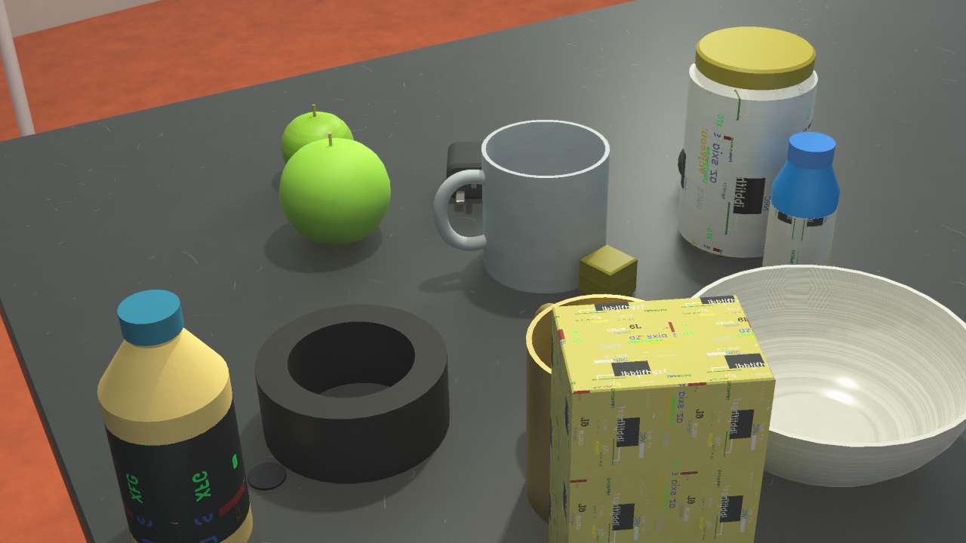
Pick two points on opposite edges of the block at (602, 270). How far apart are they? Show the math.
Physical size: about 3.9 cm
Edge pixels: (580, 270), (636, 271)
Apparent size = sqrt((636 - 580)^2 + (271 - 270)^2) = 56 px
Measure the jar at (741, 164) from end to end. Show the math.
Physical size: about 16.7 cm
Edge pixels: (729, 259), (759, 27)
Apparent size = sqrt((759 - 729)^2 + (259 - 27)^2) = 234 px
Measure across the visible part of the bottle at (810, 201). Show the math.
Physical size: about 4.4 cm
Edge pixels: (770, 197), (837, 205)
Apparent size = sqrt((837 - 770)^2 + (205 - 197)^2) = 67 px
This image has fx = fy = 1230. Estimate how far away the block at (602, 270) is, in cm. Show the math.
Distance = focal length * physical size / apparent size = 1230 * 3.9 / 56 = 85.7 cm
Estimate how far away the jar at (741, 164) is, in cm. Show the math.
Distance = focal length * physical size / apparent size = 1230 * 16.7 / 234 = 87.8 cm
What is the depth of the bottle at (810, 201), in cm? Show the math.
Distance = focal length * physical size / apparent size = 1230 * 4.4 / 67 = 80.8 cm
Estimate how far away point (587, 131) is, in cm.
88.7
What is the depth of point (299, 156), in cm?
90.7
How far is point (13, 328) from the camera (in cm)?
85.2
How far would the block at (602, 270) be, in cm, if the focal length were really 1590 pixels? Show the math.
Distance = focal length * physical size / apparent size = 1590 * 3.9 / 56 = 110.7 cm
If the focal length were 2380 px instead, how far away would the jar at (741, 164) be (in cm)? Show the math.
Distance = focal length * physical size / apparent size = 2380 * 16.7 / 234 = 169.9 cm
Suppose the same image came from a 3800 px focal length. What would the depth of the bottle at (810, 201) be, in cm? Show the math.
Distance = focal length * physical size / apparent size = 3800 * 4.4 / 67 = 249.6 cm
